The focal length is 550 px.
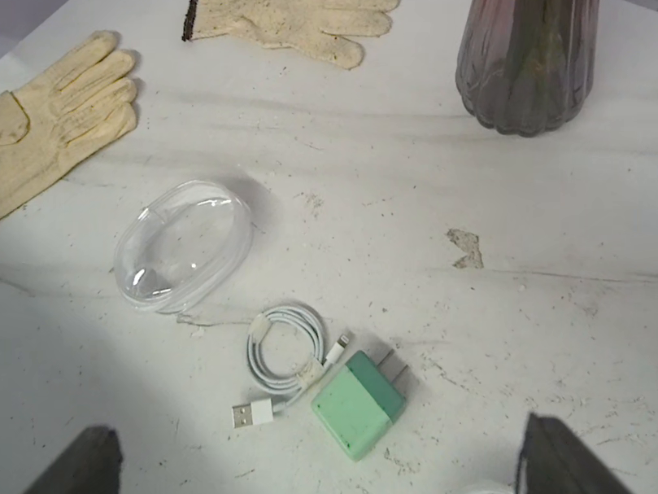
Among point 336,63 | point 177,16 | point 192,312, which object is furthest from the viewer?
point 177,16

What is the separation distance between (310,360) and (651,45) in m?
0.372

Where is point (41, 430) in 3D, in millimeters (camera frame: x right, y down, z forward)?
(-204, 116, 410)

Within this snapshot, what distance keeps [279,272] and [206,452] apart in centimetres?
12.2

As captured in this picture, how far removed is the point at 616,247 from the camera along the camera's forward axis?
1.296 ft

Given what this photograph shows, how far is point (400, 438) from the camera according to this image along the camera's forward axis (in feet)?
1.223

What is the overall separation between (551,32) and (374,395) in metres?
0.246

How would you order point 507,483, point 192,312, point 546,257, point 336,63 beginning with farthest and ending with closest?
point 336,63
point 192,312
point 546,257
point 507,483

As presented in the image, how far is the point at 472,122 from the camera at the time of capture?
451 mm

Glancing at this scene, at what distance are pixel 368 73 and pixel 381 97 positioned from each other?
0.030 metres

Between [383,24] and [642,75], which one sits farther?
[383,24]

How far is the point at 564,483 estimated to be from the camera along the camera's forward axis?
0.090 meters

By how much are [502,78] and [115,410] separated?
1.170 feet

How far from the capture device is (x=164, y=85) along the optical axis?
52.2 cm

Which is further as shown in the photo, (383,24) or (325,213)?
(383,24)

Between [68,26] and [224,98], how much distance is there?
23.3cm

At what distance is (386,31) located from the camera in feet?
1.645

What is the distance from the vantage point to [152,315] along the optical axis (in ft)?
1.413

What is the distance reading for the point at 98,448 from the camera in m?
0.095

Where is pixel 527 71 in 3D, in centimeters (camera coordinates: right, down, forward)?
(14.2, -11.9, 38.3)

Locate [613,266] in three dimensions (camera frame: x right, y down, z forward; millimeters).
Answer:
(196, 9, 391)

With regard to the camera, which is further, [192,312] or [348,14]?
[348,14]

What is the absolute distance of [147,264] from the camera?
1.462 ft
